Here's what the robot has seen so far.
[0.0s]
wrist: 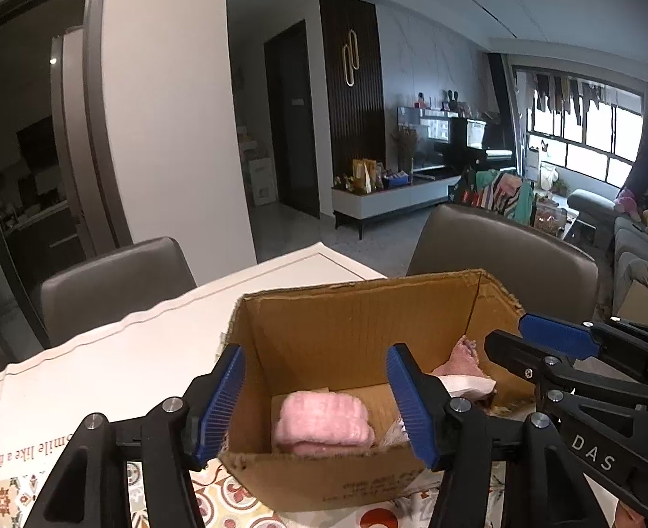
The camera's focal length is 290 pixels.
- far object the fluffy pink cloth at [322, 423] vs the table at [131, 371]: The table
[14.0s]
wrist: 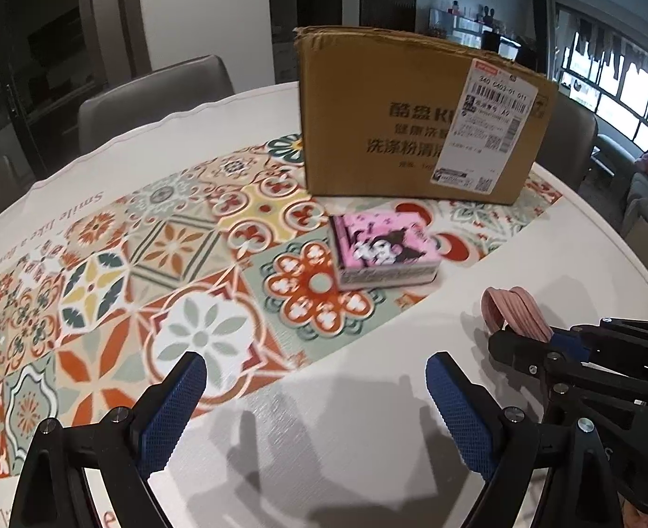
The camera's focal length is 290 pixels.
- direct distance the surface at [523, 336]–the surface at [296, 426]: 13 centimetres
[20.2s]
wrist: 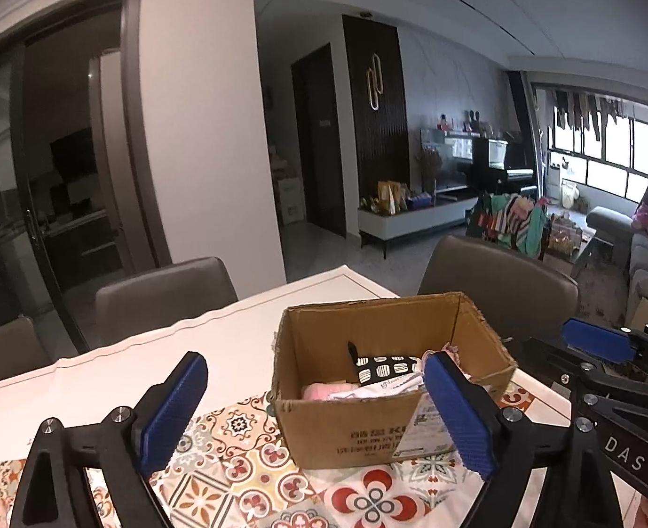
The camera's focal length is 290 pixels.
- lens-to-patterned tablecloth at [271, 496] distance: 25 centimetres
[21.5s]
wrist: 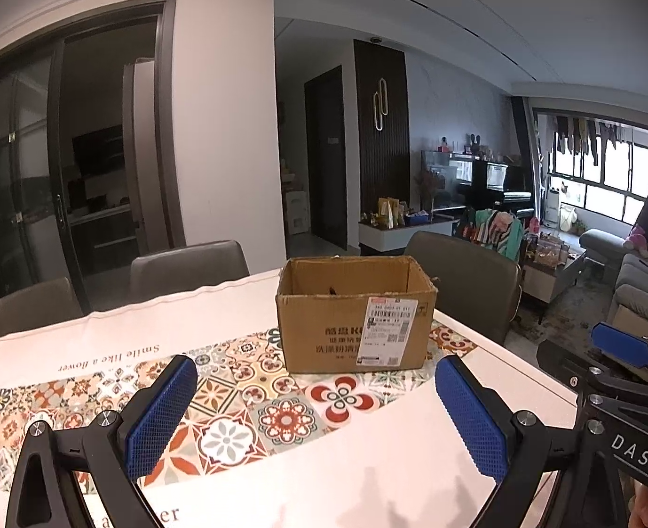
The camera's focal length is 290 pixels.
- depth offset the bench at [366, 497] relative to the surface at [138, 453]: 19 centimetres
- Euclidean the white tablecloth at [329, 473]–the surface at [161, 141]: 157 centimetres
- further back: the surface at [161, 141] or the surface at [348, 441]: The surface at [161, 141]
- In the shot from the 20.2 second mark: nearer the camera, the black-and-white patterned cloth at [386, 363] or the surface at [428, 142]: The black-and-white patterned cloth at [386, 363]
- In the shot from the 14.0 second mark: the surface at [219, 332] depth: 18 centimetres
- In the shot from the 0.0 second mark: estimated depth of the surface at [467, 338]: 27 centimetres
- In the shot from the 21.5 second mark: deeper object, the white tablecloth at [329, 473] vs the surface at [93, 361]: The surface at [93, 361]
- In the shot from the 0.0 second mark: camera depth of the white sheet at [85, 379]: 31 centimetres
